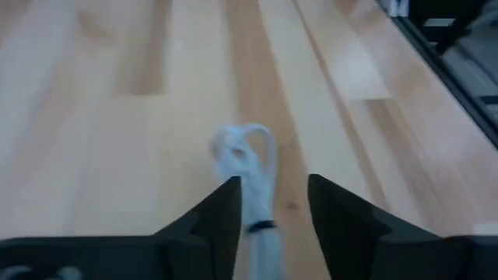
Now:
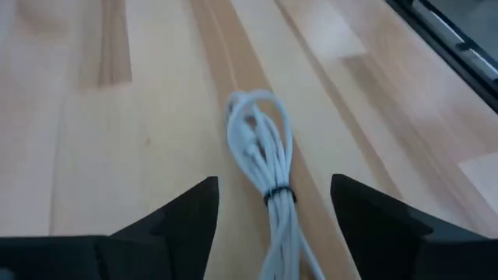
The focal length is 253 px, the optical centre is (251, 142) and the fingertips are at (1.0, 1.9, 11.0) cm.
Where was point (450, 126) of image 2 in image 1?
[462, 175]
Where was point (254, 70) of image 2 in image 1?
[277, 97]
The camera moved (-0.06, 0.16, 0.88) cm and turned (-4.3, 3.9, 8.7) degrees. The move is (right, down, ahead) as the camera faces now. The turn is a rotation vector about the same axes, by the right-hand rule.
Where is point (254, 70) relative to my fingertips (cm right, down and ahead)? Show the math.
In image 1: (277, 97)
Lens distortion: small
With the camera's turn undone = (277, 97) rotated by (4.3, -3.9, -8.7) degrees = (251, 75)
Shift in y = 75 − 70 = 5 px, too small to triangulate
Estimated depth ≈ 17.4 cm
Right of the camera = (x − centre x) × depth ÷ focal length = (254 − 251) × 17.4 ÷ 253 = 0.2 cm
Down from the camera = (y − centre y) × depth ÷ focal length = (70 − 142) × 17.4 ÷ 253 = -5.0 cm
From the fingertips = (right, down, depth) − fingertips = (0.2, -5.0, 17.4) − (1.0, 1.9, 11.0) = (-0.8, -6.9, 6.4) cm
Between the fingers? no
